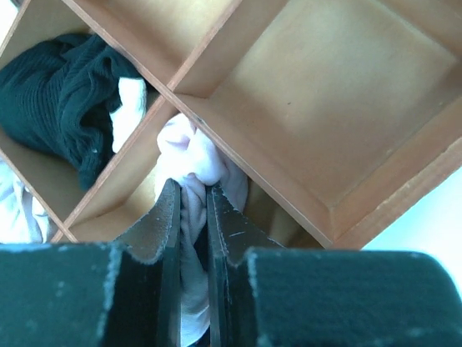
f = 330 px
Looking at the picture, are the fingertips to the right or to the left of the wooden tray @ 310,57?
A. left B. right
A. left
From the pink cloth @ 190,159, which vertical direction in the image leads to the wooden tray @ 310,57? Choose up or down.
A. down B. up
B. up
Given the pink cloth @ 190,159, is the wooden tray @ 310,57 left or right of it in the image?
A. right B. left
A. right
